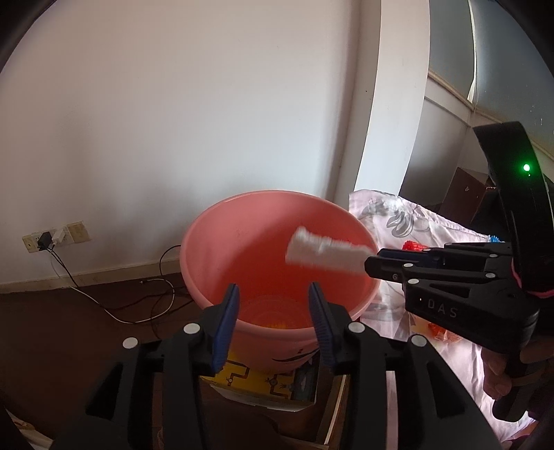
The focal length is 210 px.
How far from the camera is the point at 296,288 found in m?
0.387

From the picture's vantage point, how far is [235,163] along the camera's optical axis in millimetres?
647

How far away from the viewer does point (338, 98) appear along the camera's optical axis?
1.953ft

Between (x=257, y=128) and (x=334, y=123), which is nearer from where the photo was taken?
(x=257, y=128)

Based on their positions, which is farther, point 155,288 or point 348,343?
point 155,288

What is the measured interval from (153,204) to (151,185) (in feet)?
0.226

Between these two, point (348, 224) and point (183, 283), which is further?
point (183, 283)

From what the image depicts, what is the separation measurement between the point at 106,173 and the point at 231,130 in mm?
423

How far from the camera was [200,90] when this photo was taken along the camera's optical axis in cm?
46.5

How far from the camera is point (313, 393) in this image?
28.8 cm

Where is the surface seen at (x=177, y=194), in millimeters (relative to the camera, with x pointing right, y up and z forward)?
(-323, 133, 639)

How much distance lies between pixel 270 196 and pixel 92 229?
72.2 centimetres

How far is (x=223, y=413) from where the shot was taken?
439 millimetres

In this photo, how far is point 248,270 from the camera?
36.2cm

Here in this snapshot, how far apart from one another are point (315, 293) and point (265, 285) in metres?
0.291

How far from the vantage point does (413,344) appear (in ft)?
0.205

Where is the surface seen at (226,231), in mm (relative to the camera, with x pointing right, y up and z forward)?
(-73, 4, 307)

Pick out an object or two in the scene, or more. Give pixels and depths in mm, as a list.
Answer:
- pink plastic bucket (242, 249): 343 mm
- yellow printed box (270, 384): 303 mm
